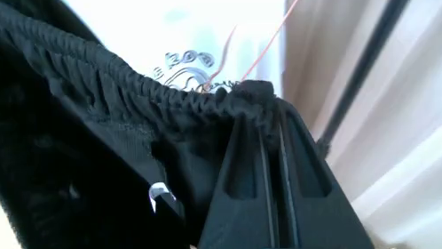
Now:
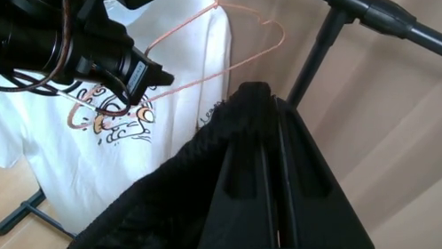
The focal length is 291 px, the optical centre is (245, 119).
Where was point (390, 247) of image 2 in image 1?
out of view
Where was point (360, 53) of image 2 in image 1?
out of view
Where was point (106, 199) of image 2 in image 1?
hidden
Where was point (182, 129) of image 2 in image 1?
hidden
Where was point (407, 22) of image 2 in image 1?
out of view
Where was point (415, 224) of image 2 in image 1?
out of view
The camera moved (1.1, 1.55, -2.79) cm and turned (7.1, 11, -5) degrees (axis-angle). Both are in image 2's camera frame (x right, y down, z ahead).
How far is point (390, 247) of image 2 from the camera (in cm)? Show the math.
Match in image 1: out of view, so can't triangulate
Depth by eye ≈ 83.9 cm
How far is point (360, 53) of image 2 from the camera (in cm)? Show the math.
Match in image 1: out of view, so can't triangulate
Depth by eye ≈ 55.6 cm
